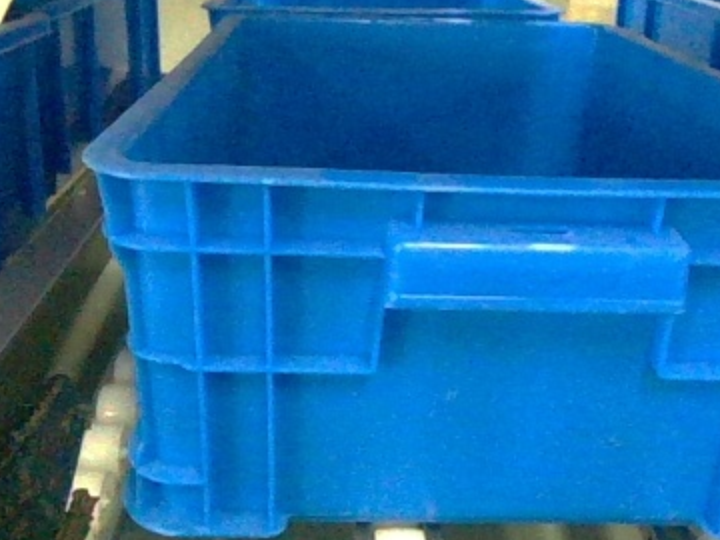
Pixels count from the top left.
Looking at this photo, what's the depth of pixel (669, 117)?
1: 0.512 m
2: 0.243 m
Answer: 1: 0.512 m
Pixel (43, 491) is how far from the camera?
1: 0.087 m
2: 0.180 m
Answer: 1: 0.087 m
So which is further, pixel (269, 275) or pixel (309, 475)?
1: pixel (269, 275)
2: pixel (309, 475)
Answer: 2: pixel (309, 475)
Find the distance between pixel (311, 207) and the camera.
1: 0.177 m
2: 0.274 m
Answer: 2: 0.274 m
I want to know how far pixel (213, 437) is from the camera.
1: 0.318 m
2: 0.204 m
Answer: 1: 0.318 m
